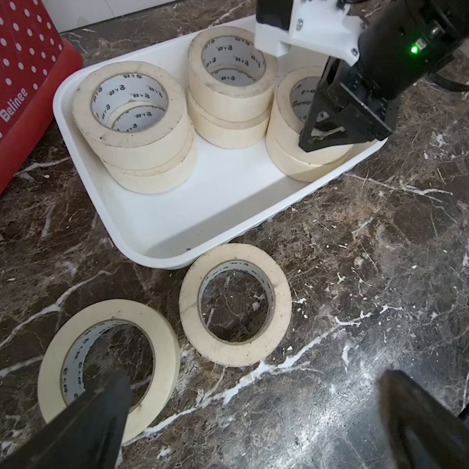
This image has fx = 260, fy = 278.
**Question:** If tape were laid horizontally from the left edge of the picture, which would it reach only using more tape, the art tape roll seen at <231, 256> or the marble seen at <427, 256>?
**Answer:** the marble

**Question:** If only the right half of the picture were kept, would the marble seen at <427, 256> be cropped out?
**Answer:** no

